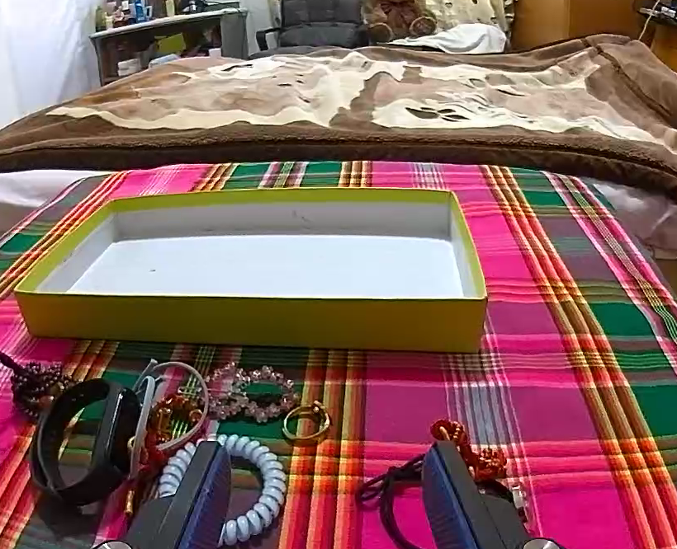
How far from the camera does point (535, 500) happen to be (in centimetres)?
18.2

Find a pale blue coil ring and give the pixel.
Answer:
(257,493)

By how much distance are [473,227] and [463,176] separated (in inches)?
4.47

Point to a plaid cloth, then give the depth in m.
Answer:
(616, 402), 0.226 m

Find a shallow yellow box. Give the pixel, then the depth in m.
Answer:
(244, 324), 0.264 m

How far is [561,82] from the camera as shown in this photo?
1.455 metres

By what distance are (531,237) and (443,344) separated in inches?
6.38

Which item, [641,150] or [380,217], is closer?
[380,217]

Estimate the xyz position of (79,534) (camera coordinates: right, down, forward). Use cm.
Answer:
(-10.6, 10.4, 16.8)

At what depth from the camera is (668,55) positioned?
1.561 m

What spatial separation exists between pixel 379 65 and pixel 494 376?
1.407 metres

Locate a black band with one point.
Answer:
[79,448]

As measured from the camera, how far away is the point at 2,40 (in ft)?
5.104

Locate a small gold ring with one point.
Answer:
[306,423]

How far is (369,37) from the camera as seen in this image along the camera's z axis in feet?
7.803

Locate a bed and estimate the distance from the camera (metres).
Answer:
[409,105], 1.062 metres

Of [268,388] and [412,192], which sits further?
[412,192]

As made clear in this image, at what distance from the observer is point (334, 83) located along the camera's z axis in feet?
4.125

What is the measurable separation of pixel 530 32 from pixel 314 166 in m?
2.216

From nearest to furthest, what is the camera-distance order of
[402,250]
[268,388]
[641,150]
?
[268,388] < [402,250] < [641,150]

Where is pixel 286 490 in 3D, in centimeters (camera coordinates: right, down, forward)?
(-2.1, 8.7, 19.3)

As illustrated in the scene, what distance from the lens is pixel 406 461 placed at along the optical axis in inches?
8.03

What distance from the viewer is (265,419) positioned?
0.739 feet
